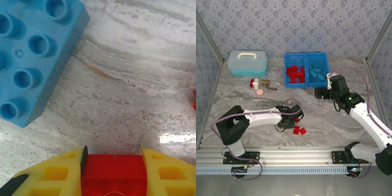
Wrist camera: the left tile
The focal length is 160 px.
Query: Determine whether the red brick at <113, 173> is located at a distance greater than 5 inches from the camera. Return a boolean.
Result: false
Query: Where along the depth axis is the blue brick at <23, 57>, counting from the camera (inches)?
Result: approx. 2.9 inches
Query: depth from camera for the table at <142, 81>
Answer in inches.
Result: approx. 3.5 inches
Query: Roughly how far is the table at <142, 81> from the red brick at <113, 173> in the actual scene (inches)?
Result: approx. 2.0 inches
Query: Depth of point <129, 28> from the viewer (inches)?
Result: approx. 3.3 inches
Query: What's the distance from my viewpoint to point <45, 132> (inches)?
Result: approx. 3.9 inches
